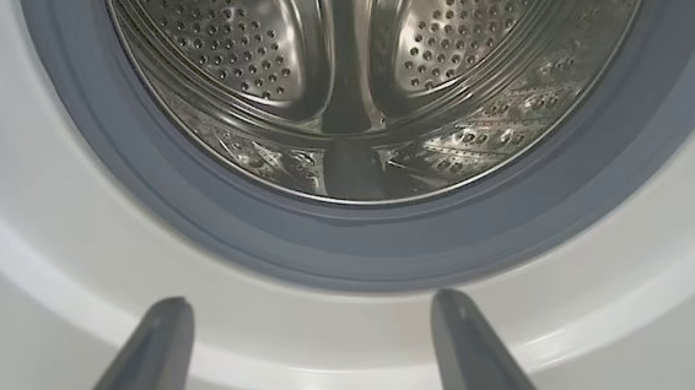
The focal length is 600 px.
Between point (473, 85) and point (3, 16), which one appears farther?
point (473, 85)

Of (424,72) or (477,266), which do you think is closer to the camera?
(477,266)

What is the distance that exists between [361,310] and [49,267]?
183mm

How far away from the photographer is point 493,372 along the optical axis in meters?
0.083

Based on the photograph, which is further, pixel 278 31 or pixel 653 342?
pixel 278 31

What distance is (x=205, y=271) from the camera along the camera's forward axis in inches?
13.62

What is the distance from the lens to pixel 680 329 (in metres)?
0.383

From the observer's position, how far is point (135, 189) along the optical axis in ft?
1.020

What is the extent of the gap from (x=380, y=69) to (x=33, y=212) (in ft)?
1.431

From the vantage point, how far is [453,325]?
9.3cm

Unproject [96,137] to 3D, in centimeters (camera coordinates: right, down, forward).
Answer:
(-12.2, -2.7, 29.5)

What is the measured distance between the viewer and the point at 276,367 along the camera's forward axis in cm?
38.6

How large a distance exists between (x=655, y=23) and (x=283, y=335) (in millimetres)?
272

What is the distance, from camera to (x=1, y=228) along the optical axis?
1.019 ft

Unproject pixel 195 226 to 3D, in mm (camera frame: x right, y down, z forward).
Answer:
(-82, 18, 327)

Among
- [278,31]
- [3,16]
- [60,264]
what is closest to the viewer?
[3,16]

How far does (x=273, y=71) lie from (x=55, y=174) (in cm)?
37.8

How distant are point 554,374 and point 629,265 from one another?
0.284 ft

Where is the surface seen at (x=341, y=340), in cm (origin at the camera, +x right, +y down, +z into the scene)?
(-0.2, 9.5, 38.6)

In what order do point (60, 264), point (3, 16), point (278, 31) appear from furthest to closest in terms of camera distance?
point (278, 31)
point (60, 264)
point (3, 16)

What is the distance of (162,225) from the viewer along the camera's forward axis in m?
0.327

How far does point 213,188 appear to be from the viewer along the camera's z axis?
33.9cm

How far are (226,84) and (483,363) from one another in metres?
0.605
